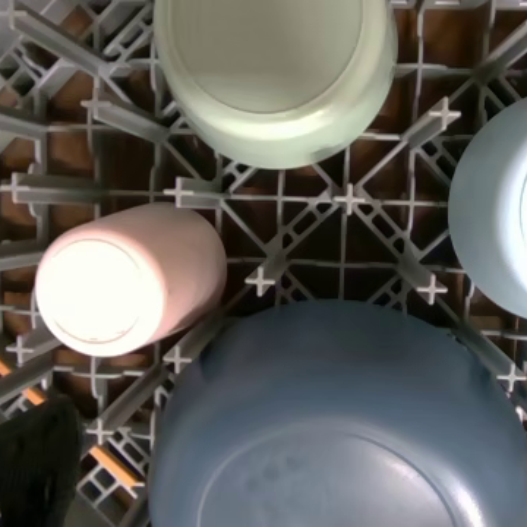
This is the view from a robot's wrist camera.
[request] Find the true width of the small pink cup at (131,275). Report lengths in cm. Just the number.
[reply] 6
[request] Longest visible extent of the small pink cup at (131,275) (cm)? Just the number.
[reply] 10
